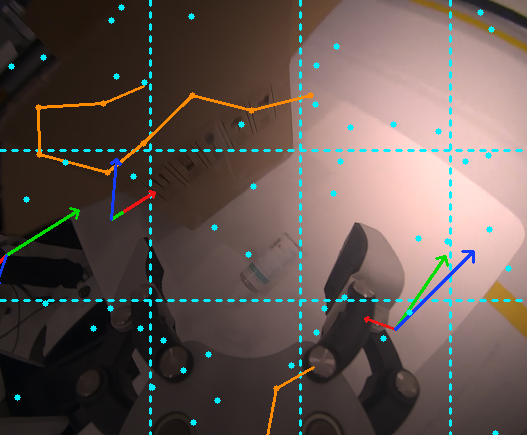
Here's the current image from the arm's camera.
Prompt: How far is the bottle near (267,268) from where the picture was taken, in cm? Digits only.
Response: 28.3

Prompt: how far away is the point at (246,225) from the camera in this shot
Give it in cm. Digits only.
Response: 34.2

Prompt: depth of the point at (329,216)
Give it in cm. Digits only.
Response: 32.2

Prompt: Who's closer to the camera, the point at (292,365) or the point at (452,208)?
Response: point at (292,365)

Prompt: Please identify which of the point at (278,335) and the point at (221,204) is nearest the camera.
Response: point at (278,335)

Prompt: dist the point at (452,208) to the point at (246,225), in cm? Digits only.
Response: 32.5

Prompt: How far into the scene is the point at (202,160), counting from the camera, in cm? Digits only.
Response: 24.8

